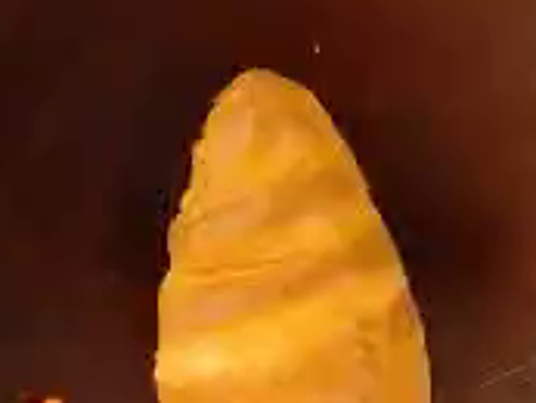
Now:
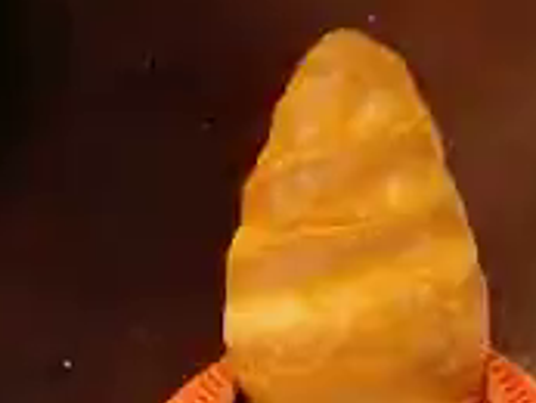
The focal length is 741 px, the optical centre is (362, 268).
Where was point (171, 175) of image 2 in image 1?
[101, 42]
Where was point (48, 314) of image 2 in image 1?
out of view
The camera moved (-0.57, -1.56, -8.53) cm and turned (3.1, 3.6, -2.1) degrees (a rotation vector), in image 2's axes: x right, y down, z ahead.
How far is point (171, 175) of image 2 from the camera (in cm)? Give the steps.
Match in image 1: (101, 42)
Lens distortion: small
With the camera's turn undone = (101, 42) rotated by (-3.1, -3.6, 2.1) degrees = (60, 70)
Shift in x = 60 - 171 = -111 px
Pixels from centre = 60 - 362 = -302 px
Depth = (focal length · move right - pixels from centre · move ahead) / shift = (741 · (-0.57) - (-302) · (-8.53)) / (-111) = (-422.37 - 2576.06) / (-111) = -2998.43 / (-111) = 27.0 cm
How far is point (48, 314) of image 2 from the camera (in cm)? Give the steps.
Match in image 1: out of view, so can't triangulate
Depth by eye ≈ 27.6 cm
